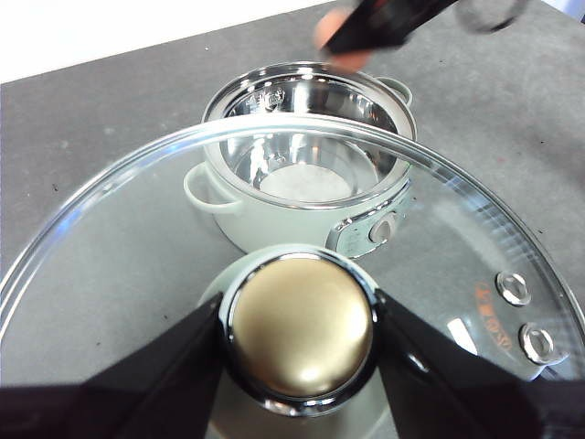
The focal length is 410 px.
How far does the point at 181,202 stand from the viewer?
0.56 metres

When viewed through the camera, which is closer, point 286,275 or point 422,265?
point 286,275

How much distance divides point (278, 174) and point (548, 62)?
0.59 meters

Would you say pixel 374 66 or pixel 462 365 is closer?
pixel 462 365

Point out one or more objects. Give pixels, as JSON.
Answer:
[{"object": "glass lid", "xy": [138, 230]}]

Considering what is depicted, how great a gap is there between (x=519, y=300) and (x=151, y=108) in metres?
0.59

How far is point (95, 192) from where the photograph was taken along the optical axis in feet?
0.58

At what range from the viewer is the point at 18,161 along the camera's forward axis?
1.954 ft

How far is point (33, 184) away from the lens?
570 millimetres

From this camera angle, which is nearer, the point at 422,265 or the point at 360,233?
the point at 360,233

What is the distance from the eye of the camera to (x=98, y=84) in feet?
2.31

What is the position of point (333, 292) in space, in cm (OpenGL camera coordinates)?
(0.9, -1.9, -10.8)

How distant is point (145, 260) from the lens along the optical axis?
0.50m

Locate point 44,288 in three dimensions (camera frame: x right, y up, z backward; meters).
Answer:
(-0.291, -0.078, -0.477)

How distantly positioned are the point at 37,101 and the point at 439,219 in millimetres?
650

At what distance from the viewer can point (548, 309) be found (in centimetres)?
17.2

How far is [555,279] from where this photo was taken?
0.17 m

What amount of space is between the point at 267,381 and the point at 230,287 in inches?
1.11
